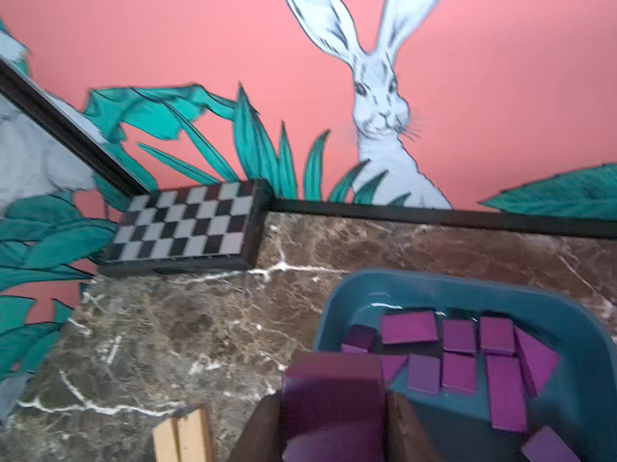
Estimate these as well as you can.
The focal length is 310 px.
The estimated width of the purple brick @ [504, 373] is 3cm.
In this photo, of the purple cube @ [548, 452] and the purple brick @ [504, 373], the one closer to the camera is the purple cube.
